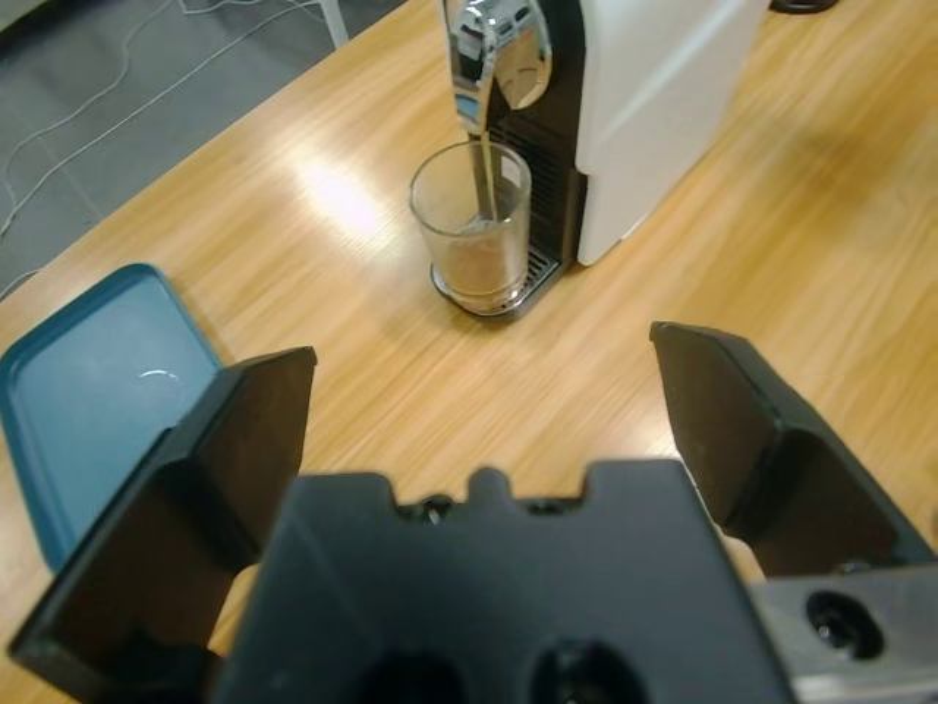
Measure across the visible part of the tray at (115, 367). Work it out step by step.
Actual span ~ 18.7 cm
Edge pixels: (18, 478), (171, 289)
Span in the image = sqrt((171 - 18)**2 + (478 - 289)**2) = 243 px
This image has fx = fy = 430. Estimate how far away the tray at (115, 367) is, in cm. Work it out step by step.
Distance = focal length * actual span / span in the image = 430 * 18.7 / 243 = 33.1 cm
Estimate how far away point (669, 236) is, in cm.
35.4
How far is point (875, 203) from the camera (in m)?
0.34
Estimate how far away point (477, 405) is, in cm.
31.7
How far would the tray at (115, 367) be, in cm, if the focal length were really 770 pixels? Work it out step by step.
Distance = focal length * actual span / span in the image = 770 * 18.7 / 243 = 59.3 cm
